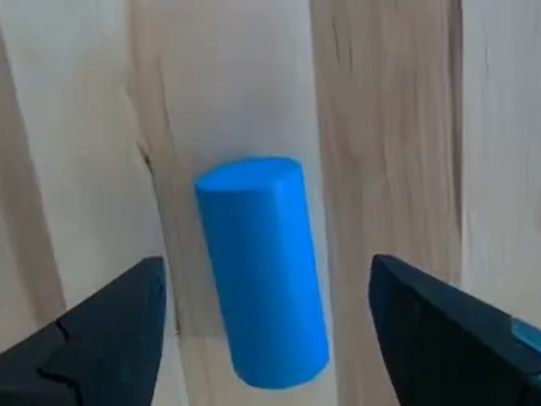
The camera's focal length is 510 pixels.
Actual length of the blue block at column 252, row 190, please. Reply in plain English. Estimated 6.8 centimeters.
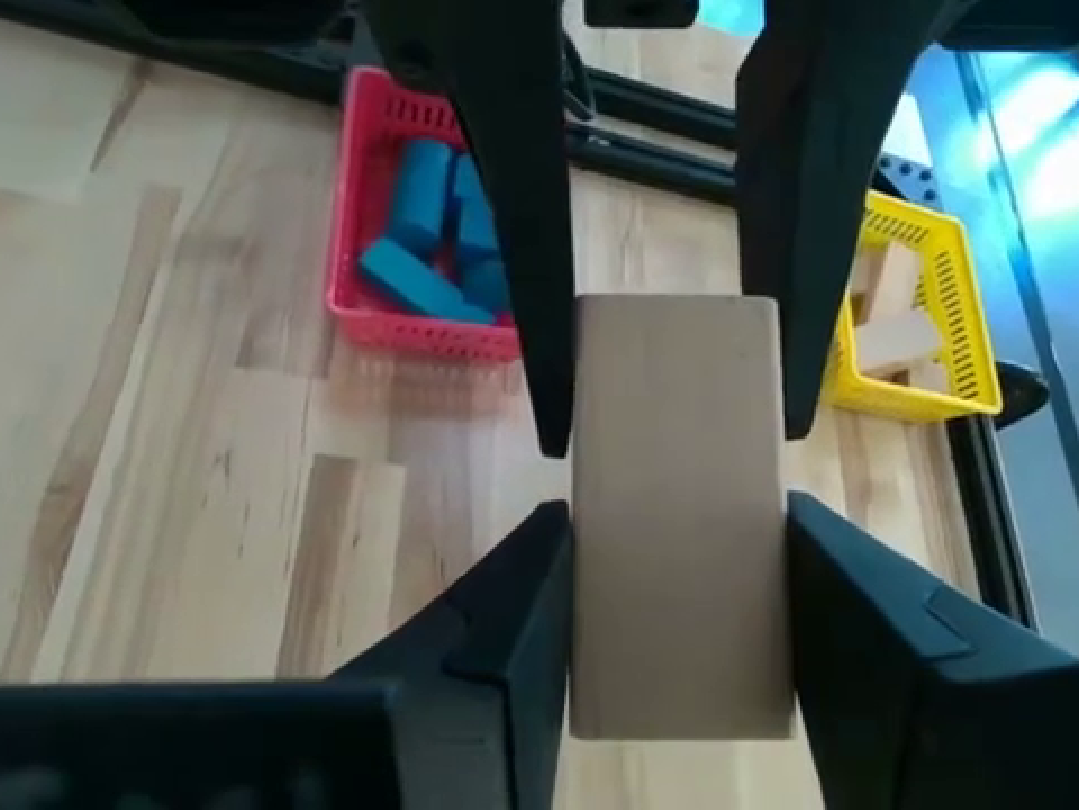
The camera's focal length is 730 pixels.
Actual length of the plain tan wooden block at column 679, row 617, please. Reply in plain English. Estimated 6.2 centimeters.
